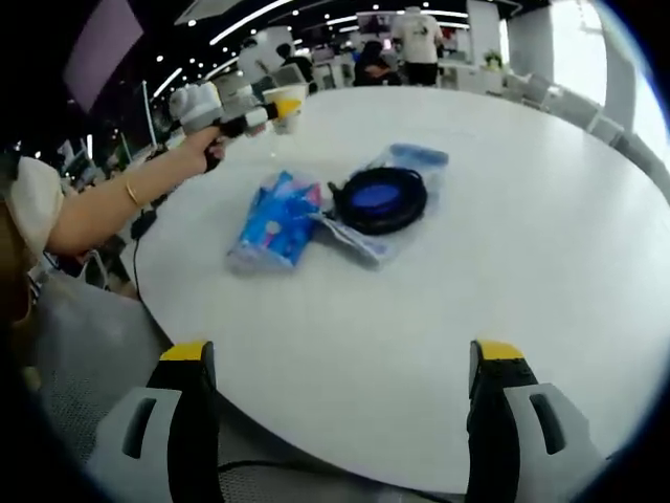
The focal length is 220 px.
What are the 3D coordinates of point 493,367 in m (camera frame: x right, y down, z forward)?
(0.066, 0.051, 0.067)

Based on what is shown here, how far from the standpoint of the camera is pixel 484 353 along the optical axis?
7.9cm

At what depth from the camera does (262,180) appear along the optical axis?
1.266 ft

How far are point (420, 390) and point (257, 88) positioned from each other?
3.890 metres

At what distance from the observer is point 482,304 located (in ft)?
0.537

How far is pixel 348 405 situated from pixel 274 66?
3679 millimetres

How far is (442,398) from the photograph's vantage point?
0.406 ft

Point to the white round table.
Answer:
(544, 209)

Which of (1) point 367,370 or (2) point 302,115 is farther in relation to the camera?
(2) point 302,115

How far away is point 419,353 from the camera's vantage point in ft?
0.499

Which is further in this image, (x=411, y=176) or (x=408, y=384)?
(x=411, y=176)

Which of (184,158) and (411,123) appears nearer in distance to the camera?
(184,158)

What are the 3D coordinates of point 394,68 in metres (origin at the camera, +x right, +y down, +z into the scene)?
(0.623, -2.045, 1.859)

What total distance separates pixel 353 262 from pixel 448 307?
10.3cm

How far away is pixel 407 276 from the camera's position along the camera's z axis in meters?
0.200

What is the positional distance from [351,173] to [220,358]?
0.307 meters

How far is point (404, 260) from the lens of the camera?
8.35 inches

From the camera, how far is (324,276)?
22.0 centimetres
